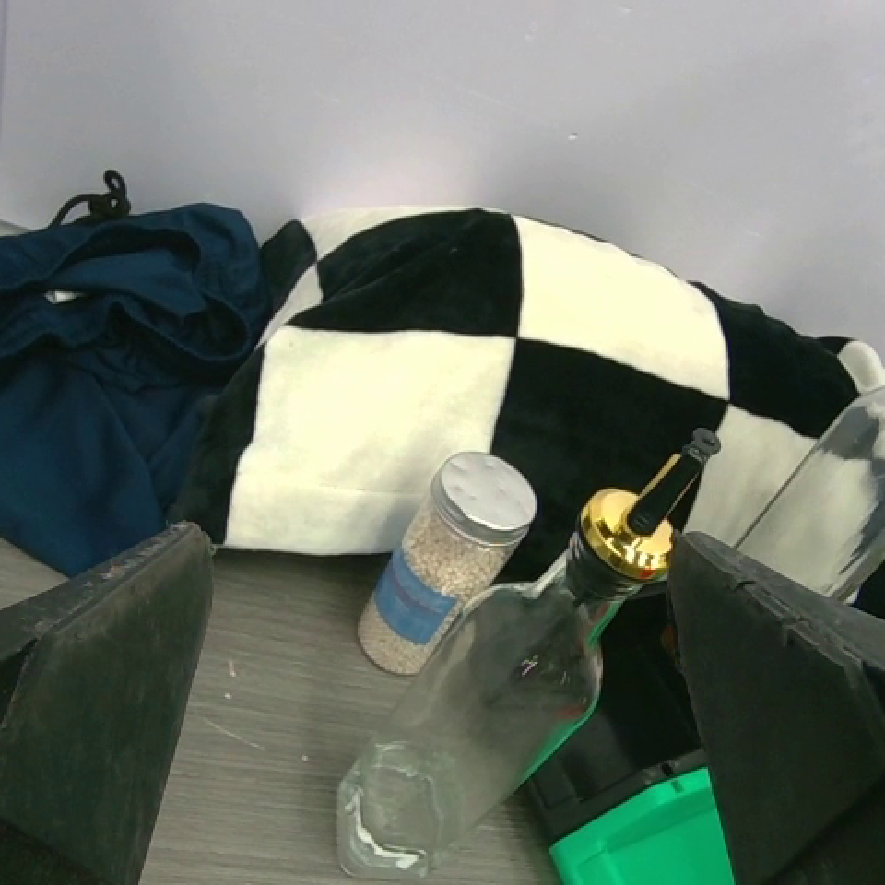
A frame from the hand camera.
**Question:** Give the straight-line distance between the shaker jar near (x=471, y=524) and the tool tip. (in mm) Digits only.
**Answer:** 265

